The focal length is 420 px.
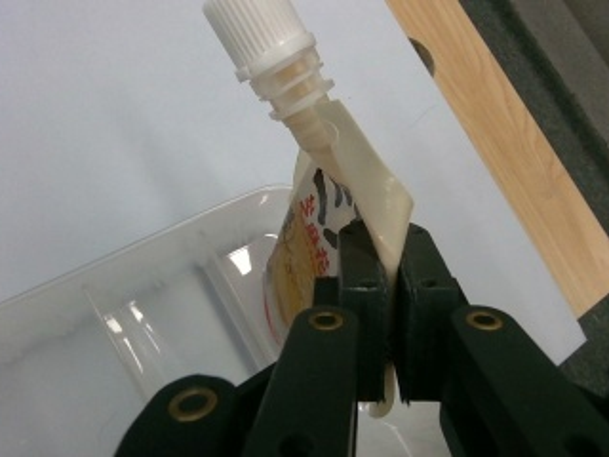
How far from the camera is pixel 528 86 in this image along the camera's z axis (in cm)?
113.4

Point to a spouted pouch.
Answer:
(341,179)

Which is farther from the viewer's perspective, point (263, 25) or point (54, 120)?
point (54, 120)

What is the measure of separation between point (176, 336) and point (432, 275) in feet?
0.62

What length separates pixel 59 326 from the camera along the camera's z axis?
22.5 cm

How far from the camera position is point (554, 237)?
321 millimetres

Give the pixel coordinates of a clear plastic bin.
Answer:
(84, 315)

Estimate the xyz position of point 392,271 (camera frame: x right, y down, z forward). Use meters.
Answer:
(0.019, 0.009, 0.087)

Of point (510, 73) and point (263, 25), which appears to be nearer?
point (263, 25)

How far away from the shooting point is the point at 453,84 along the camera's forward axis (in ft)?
1.11

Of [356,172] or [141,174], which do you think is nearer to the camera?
[356,172]

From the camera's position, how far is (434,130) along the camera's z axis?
0.983ft

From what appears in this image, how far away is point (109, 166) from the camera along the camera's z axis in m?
0.25

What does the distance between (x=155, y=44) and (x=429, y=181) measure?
20.4 cm

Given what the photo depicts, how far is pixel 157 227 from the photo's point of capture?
247mm

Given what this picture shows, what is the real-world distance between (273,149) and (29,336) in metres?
0.17

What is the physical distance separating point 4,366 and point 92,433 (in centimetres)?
5.4

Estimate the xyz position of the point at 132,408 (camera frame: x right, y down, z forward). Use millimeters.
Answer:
(-88, 93, 222)

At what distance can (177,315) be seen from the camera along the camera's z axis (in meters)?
0.24
